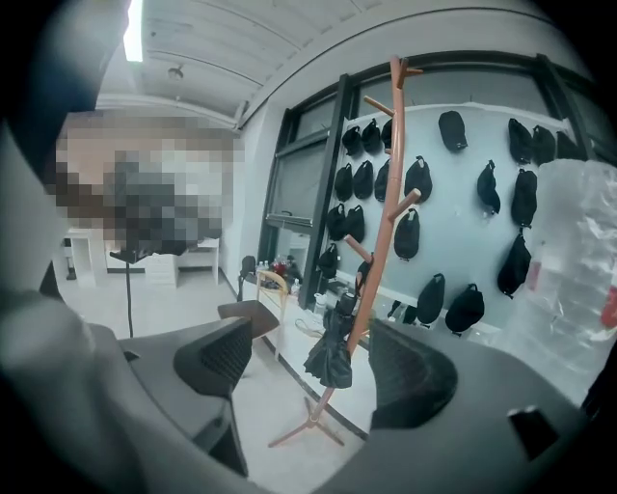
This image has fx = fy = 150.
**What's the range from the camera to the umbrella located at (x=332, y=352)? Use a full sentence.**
The depth of the umbrella located at (x=332, y=352) is 33.9 cm.

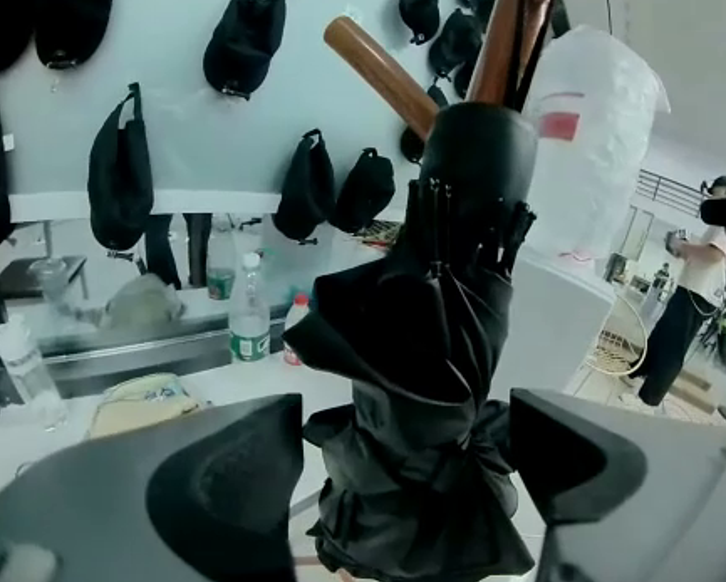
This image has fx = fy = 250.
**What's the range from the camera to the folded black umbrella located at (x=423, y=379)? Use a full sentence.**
The depth of the folded black umbrella located at (x=423, y=379) is 8.0 cm.

